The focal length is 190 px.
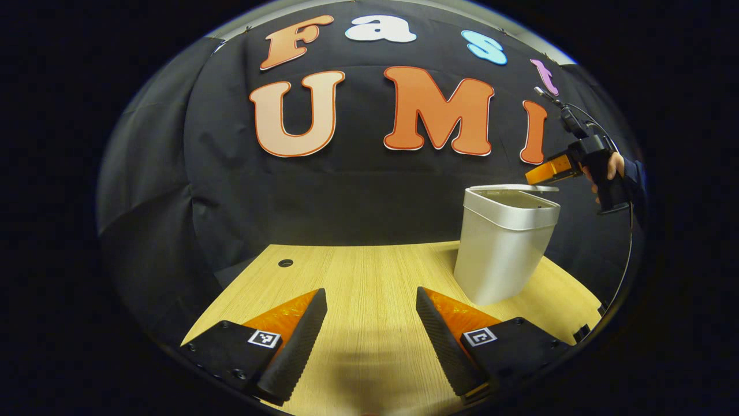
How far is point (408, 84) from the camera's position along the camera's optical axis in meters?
0.39

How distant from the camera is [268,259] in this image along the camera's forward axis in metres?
0.57

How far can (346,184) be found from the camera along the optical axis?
545 mm

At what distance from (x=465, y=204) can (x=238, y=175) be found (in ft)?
2.29

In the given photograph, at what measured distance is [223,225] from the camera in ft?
1.65

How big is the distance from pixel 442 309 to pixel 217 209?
26.78 inches

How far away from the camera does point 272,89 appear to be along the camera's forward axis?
0.37 metres

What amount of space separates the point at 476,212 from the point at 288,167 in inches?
20.94

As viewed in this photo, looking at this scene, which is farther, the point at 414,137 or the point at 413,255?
the point at 413,255

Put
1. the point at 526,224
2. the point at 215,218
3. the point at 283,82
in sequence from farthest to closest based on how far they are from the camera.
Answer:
the point at 215,218
the point at 283,82
the point at 526,224

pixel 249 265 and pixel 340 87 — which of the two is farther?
pixel 249 265

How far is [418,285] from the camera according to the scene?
1.589 ft

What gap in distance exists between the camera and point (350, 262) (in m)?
0.60

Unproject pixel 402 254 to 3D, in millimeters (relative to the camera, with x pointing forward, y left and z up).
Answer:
(644, -123, -173)

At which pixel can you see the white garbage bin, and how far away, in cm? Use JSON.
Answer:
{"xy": [500, 248], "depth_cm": 29.9}

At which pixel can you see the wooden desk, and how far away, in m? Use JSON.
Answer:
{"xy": [357, 272], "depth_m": 0.549}

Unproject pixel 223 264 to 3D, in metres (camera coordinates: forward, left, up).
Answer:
(0.518, 0.554, -0.225)

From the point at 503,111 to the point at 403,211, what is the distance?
55.0cm

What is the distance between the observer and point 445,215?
2.027 ft
